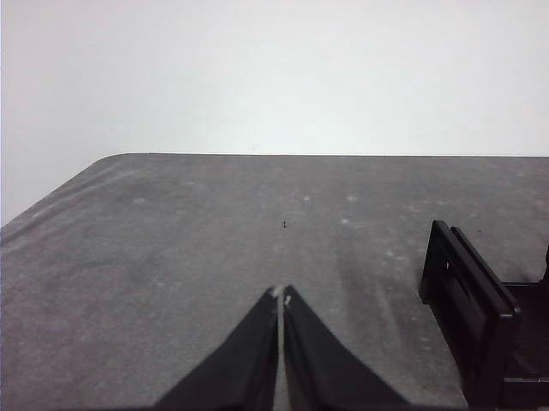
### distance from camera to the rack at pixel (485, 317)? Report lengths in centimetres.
The rack at pixel (485, 317) sits about 24.0 cm away.

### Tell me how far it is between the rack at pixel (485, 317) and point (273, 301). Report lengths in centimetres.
approx 18.6 cm

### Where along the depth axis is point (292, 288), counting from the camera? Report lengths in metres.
Point (292, 288) sits about 0.372 m away.

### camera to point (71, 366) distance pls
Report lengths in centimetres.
About 29.0 cm.

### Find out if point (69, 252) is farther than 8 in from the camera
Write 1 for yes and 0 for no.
1

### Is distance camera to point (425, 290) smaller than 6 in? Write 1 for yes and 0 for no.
0

